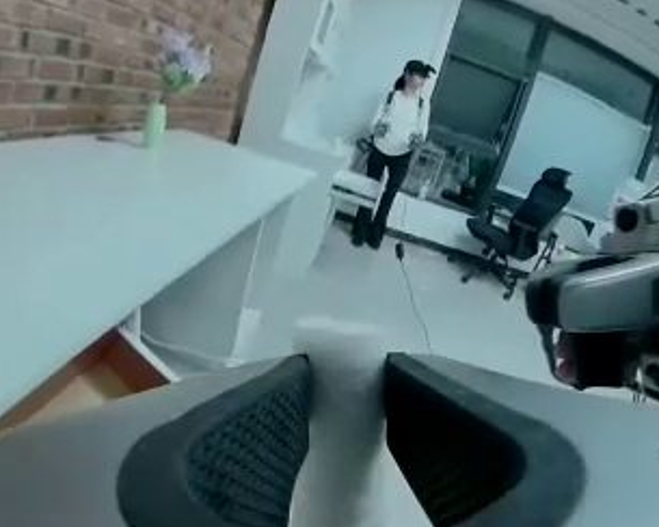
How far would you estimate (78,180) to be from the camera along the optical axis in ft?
1.83

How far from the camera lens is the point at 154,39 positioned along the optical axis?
910 millimetres

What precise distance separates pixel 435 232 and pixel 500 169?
99.0cm

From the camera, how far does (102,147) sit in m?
0.77

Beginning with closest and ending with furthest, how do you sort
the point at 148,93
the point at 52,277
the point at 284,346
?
the point at 52,277 < the point at 148,93 < the point at 284,346

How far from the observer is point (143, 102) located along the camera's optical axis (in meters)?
1.02

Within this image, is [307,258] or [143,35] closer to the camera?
[143,35]

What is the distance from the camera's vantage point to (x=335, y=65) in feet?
8.03

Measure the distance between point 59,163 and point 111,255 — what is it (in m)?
0.41

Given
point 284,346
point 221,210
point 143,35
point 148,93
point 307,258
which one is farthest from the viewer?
point 307,258

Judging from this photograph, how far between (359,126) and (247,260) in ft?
7.51

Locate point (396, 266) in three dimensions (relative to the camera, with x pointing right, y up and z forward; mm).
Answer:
(546, -34, 2659)

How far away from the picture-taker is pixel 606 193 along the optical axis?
9.975 feet

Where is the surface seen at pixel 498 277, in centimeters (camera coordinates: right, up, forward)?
(161.0, -17.6, 294.8)

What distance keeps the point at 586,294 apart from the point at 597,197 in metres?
4.25

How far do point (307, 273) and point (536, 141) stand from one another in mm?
2844

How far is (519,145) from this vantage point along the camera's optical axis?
3.02 metres

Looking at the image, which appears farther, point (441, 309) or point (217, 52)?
point (441, 309)

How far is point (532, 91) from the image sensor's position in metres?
2.77

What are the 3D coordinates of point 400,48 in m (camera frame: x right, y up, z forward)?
(0.655, 1.964, 2.539)

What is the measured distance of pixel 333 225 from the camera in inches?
123.68

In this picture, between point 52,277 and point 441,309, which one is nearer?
point 52,277

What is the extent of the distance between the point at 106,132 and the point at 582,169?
165.51 inches
